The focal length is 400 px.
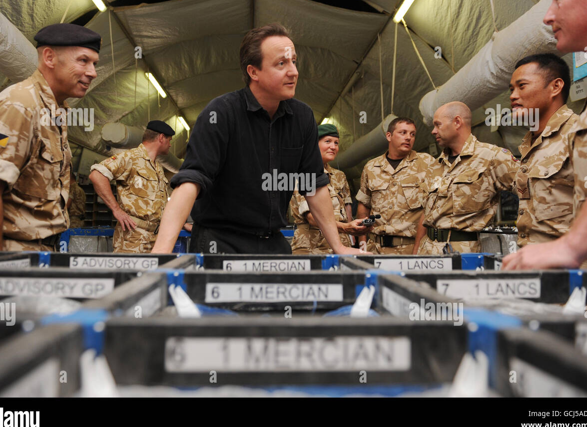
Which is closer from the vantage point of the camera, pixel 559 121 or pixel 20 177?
pixel 20 177

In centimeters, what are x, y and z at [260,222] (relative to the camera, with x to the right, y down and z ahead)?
(-13, 3, 159)

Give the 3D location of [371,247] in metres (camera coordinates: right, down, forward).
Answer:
(0.80, 0.34, 4.15)

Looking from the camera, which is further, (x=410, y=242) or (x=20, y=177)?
(x=410, y=242)

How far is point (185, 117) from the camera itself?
368 inches

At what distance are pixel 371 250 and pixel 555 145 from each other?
2369 mm

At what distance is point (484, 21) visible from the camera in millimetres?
3564

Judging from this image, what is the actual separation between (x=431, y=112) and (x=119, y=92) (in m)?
4.79

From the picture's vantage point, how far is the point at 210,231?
1605 mm

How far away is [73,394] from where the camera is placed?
14.7 inches

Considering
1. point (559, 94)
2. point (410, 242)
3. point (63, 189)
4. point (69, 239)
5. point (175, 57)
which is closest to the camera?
point (63, 189)

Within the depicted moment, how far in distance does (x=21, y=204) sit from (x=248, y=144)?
94cm

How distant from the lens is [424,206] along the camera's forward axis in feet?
11.1

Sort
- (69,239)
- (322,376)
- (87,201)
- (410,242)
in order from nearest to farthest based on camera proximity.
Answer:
1. (322,376)
2. (410,242)
3. (69,239)
4. (87,201)

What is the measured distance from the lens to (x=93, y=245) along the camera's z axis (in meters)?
4.89

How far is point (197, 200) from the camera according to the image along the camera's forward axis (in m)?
1.69

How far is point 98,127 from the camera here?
6.80 metres

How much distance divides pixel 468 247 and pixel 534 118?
3.05 feet

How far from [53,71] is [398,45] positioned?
408cm

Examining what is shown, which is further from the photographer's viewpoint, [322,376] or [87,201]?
[87,201]

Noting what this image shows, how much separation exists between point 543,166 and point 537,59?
651 mm

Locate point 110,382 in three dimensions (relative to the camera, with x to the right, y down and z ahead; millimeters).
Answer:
(-176, 162, 389)

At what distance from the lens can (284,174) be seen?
5.60ft
